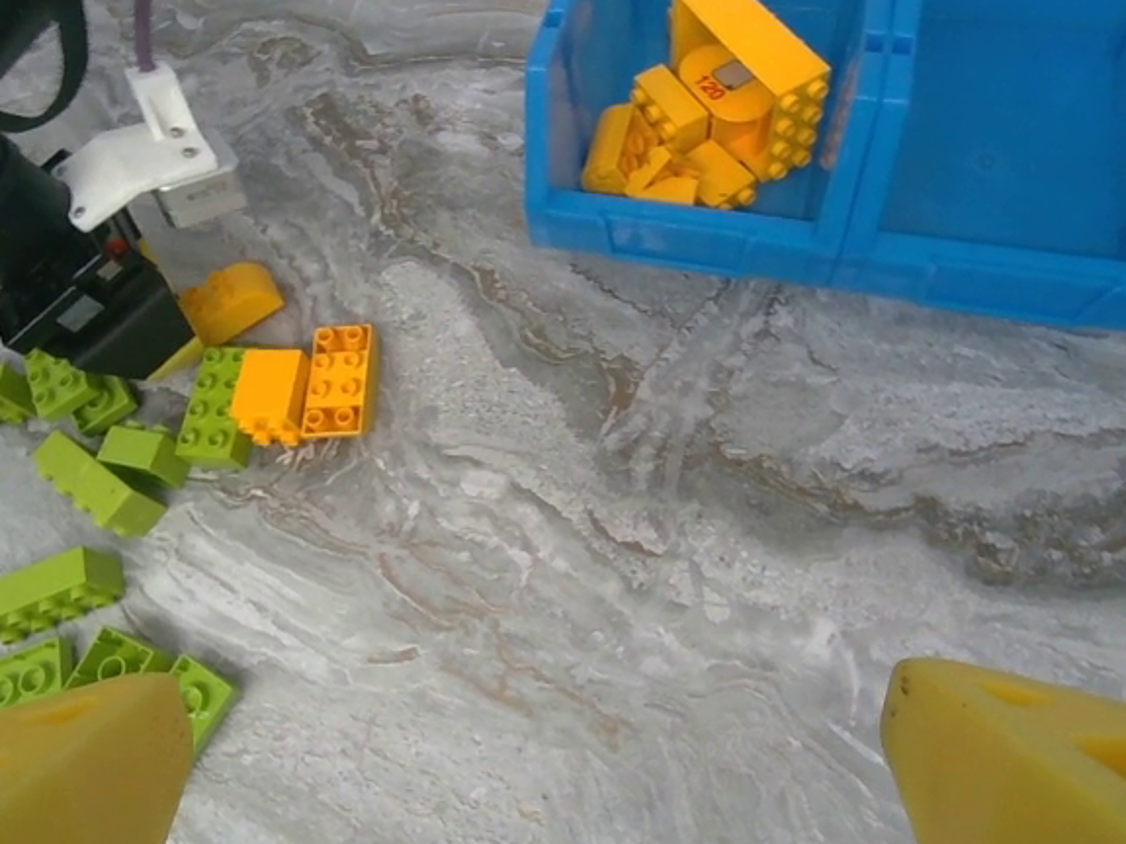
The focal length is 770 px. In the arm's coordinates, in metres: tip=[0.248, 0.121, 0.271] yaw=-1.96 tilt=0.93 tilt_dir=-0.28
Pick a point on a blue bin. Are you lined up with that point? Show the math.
Blue bin: at (978, 182)
Spot straight below the gripper: (623, 773)
Offset right in the picture ~ 0.214 m
Offset up in the picture ~ 0.287 m
Picture right, in the arm's axes = (cos(yaw), sin(yaw)) = (cos(-1.96), sin(-1.96)) = (-0.379, -0.925)
Picture up, in the arm's axes = (-sin(yaw), cos(yaw)) = (0.925, -0.379)
Move = offset right * picture right + offset up * picture up = 0.214 * (-0.379, -0.925) + 0.287 * (0.925, -0.379) = (0.184, -0.307) m
Goal = tip + move = (0.248, 0.121) + (0.184, -0.307) = (0.432, -0.186) m
Distance to move = sqrt(0.184**2 + (-0.307)**2) = 0.358 m
Lined up (within 0.02 m)? 0.358 >= 0.02, so no
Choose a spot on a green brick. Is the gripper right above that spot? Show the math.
Green brick: at (75, 583)
Spot straight below the gripper: (623, 773)
Offset right in the picture ~ -0.250 m
Offset up in the picture ~ 0.085 m
Picture right, in the arm's axes = (cos(yaw), sin(yaw)) = (cos(-1.96), sin(-1.96)) = (-0.379, -0.925)
Picture up, in the arm's axes = (-sin(yaw), cos(yaw)) = (0.925, -0.379)
Move = offset right * picture right + offset up * picture up = -0.250 * (-0.379, -0.925) + 0.085 * (0.925, -0.379) = (0.173, 0.199) m
Goal = tip + move = (0.248, 0.121) + (0.173, 0.199) = (0.421, 0.320) m
Distance to move = sqrt(0.173**2 + 0.199**2) = 0.264 m
Lined up (within 0.02 m)? 0.264 >= 0.02, so no
